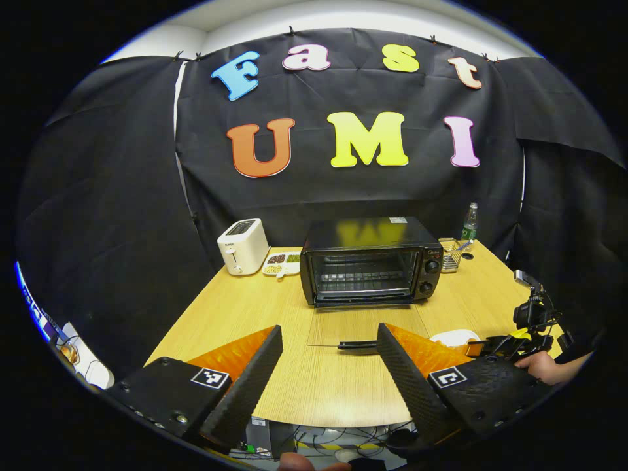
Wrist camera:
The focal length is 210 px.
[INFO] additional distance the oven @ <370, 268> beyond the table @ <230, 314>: 7.9cm.
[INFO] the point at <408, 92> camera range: 64.9cm.
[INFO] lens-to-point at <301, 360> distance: 34.1cm.
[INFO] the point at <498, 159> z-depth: 62.6cm.
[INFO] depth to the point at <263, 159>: 80.4cm.
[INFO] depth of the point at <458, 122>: 61.7cm.
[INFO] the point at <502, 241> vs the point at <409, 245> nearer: The point at <409, 245>.
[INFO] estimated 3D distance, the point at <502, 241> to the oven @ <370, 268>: 87.5cm.
